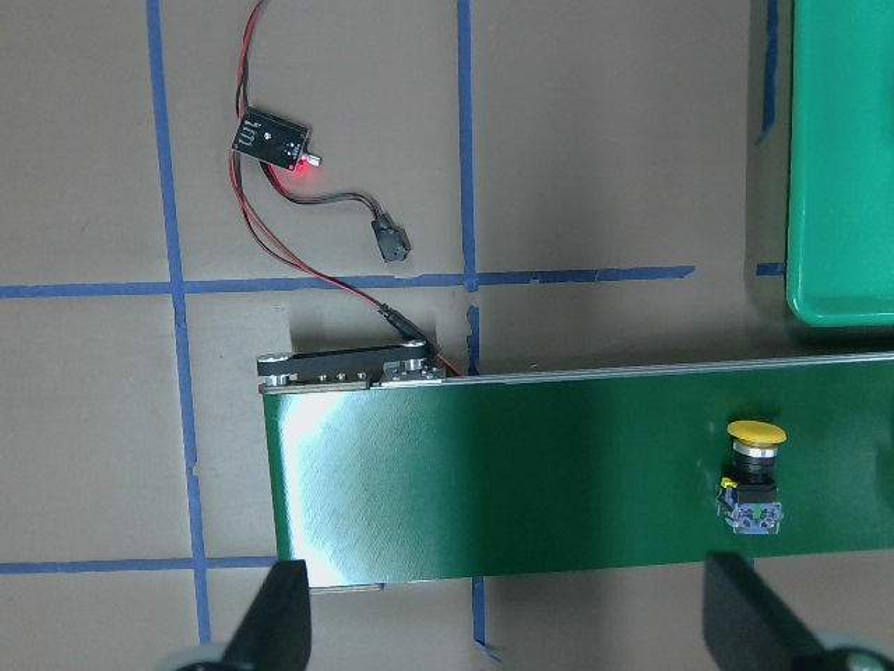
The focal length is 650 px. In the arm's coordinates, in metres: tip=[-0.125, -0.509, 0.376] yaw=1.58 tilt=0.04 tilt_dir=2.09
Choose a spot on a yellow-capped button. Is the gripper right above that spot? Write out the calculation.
Yellow-capped button: at (746, 429)
Where the gripper would land: (455, 364)
Error right in the picture ≈ 0.210 m
Error up in the picture ≈ -0.044 m
Picture right, in the arm's axes = (cos(yaw), sin(yaw)) = (cos(1.58), sin(1.58)) = (-0.009, 1.000)
Picture up, in the arm's axes = (-sin(yaw), cos(yaw)) = (-1.000, -0.009)
Move = error right × picture right + error up × picture up = 0.210 × (-0.009, 1.000) + (-0.044) × (-1.000, -0.009) = (0.042, 0.210) m
Target = tip + move = (-0.125, -0.509) + (0.042, 0.210) = (-0.083, -0.299) m
Distance to move = √(0.042² + 0.210²) = 0.214 m
Lined up (within 0.02 m)? 0.214 ≥ 0.02, so no
